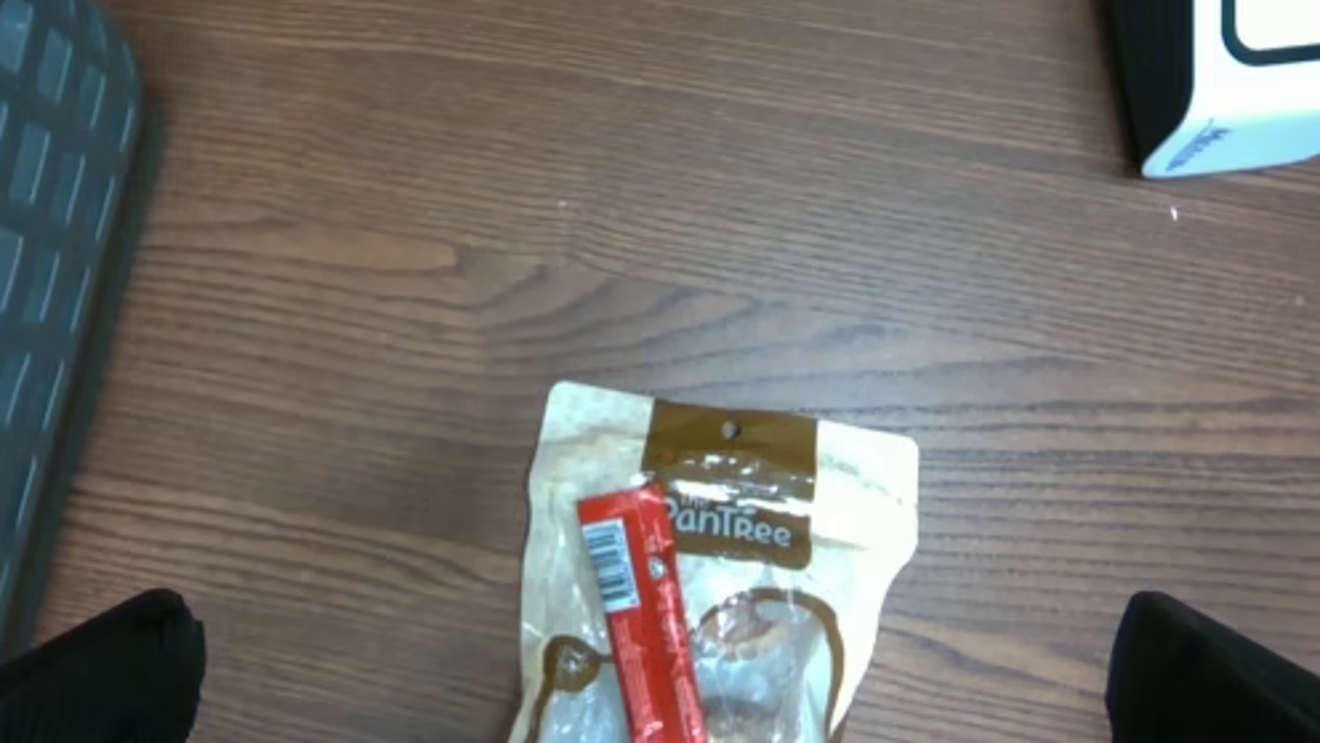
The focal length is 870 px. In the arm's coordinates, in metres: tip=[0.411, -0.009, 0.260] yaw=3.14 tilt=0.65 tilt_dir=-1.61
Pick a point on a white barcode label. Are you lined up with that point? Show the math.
White barcode label: pixel (602, 533)
Spot straight below the gripper: (621, 548)
Gap right in the image ~ -0.007 m
Gap up in the image ~ 0.005 m
Image right, in the arm's axes = (cos(yaw), sin(yaw)) = (cos(3.14), sin(3.14)) = (-1.000, 0.002)
Image up, in the arm's axes = (-sin(yaw), cos(yaw)) = (-0.002, -1.000)
Move = gap right * image right + gap up * image up = -0.007 * (-1.000, 0.002) + 0.005 * (-0.002, -1.000) = (0.007, -0.005) m
Target = tip + move = (0.411, -0.009) + (0.007, -0.005) = (0.418, -0.014) m
Length of the move = sqrt(0.007**2 + (-0.005)**2) = 0.009 m
Lined up (within 0.02 m)? 0.009 < 0.02, so yes
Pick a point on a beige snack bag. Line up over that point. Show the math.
Beige snack bag: pixel (791, 488)
Spot straight below the gripper: (621, 548)
Gap right in the image ~ 0.068 m
Gap up in the image ~ 0.023 m
Image right, in the arm's axes = (cos(yaw), sin(yaw)) = (cos(3.14), sin(3.14)) = (-1.000, 0.002)
Image up, in the arm's axes = (-sin(yaw), cos(yaw)) = (-0.002, -1.000)
Move = gap right * image right + gap up * image up = 0.068 * (-1.000, 0.002) + 0.023 * (-0.002, -1.000) = (-0.068, -0.023) m
Target = tip + move = (0.411, -0.009) + (-0.068, -0.023) = (0.343, -0.032) m
Length of the move = sqrt((-0.068)**2 + (-0.023)**2) = 0.072 m
Lined up already (within 0.02 m)? 0.072 >= 0.02, so no
